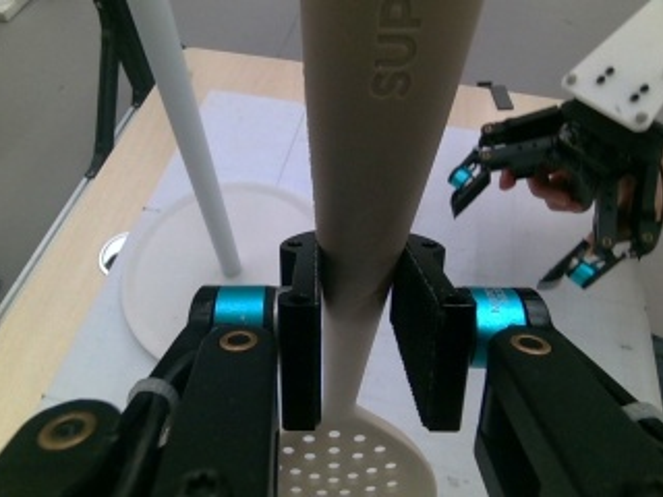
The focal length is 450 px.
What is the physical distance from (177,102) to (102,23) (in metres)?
1.188

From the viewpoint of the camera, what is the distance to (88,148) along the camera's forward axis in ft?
4.479

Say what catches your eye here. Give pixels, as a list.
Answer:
- handle (373, 156)

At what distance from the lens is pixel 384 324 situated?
16.15 inches

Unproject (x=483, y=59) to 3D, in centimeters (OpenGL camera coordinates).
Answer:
(53.9, 67.3, -160.8)

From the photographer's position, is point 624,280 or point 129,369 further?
point 624,280

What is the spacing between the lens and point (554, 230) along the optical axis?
0.468 metres

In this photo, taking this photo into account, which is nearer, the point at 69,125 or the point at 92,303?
the point at 92,303

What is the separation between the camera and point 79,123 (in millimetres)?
1422

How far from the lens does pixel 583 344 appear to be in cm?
40.4

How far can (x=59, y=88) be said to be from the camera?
1.505 meters

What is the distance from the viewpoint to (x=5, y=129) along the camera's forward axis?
4.591 ft

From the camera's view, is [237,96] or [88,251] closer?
[88,251]

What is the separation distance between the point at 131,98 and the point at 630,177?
1.505 m

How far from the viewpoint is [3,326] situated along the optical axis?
0.422m

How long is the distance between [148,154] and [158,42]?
1.096ft

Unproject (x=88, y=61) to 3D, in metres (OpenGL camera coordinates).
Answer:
(-0.880, 0.678, -1.584)

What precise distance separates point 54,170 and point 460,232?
1303 mm
